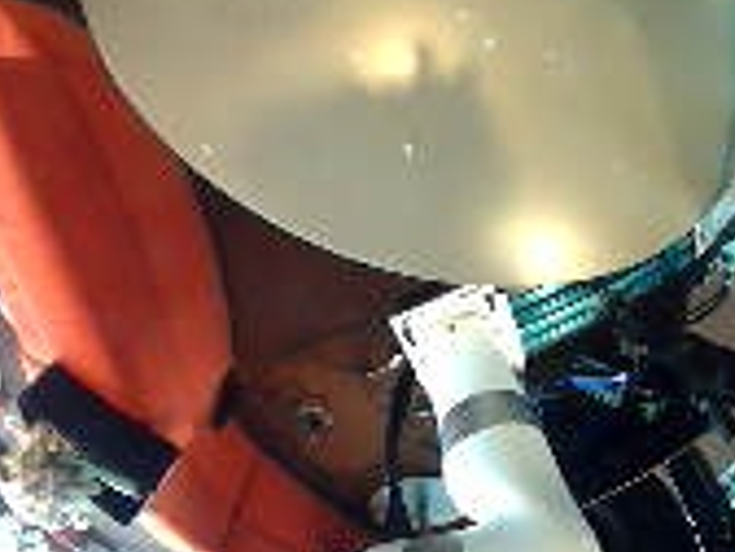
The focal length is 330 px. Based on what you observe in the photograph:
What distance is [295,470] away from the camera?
1.564 meters

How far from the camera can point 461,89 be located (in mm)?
236

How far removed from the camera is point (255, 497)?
51.66 inches

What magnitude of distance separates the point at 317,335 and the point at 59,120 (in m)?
1.030

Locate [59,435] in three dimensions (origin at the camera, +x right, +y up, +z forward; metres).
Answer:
(-0.649, -0.385, 0.483)

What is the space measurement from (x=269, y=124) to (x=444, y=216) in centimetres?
17.0

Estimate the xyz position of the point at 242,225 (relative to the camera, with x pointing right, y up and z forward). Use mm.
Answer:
(-407, 163, 1013)

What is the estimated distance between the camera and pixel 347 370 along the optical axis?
125.0 centimetres

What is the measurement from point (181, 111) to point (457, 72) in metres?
0.242

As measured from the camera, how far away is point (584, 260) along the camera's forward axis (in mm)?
295

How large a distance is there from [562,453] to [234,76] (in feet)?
1.997

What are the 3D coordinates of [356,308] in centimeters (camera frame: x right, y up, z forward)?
(-3.5, -11.5, 113.5)

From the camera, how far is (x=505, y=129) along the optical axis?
0.249 metres

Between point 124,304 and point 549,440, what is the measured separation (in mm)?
846

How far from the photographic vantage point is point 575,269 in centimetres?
29.9

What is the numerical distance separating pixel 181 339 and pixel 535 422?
33.33 inches

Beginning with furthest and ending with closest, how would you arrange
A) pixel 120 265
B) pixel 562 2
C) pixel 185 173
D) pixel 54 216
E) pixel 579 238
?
pixel 185 173 → pixel 120 265 → pixel 54 216 → pixel 579 238 → pixel 562 2

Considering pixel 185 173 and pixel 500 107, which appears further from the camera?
pixel 185 173

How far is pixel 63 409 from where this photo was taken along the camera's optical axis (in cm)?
49.4

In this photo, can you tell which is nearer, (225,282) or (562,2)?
(562,2)

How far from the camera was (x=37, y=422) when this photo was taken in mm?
475

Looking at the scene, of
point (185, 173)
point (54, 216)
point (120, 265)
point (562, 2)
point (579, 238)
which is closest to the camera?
point (562, 2)

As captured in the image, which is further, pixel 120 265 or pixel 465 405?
pixel 120 265
